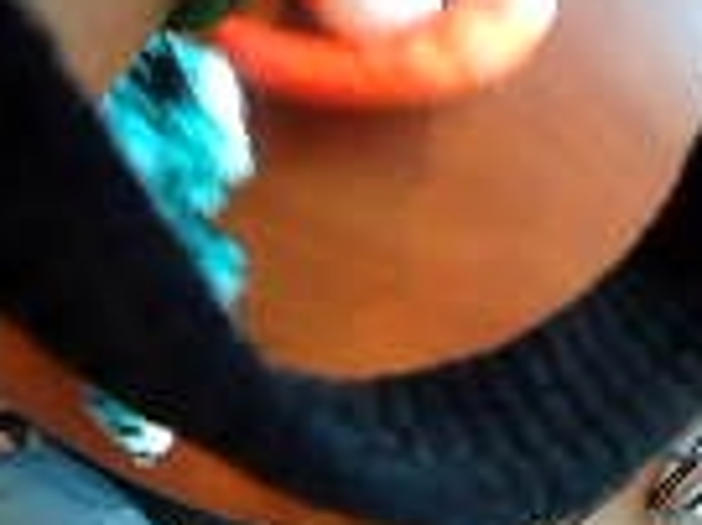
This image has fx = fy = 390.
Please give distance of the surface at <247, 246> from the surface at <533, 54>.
16.0 cm
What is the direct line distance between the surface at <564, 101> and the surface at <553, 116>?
1.1 cm
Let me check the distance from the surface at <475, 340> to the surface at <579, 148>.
11.9 cm
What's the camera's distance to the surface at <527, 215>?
18.5 cm
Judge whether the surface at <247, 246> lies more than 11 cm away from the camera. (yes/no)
Yes
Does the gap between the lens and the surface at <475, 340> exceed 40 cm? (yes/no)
No
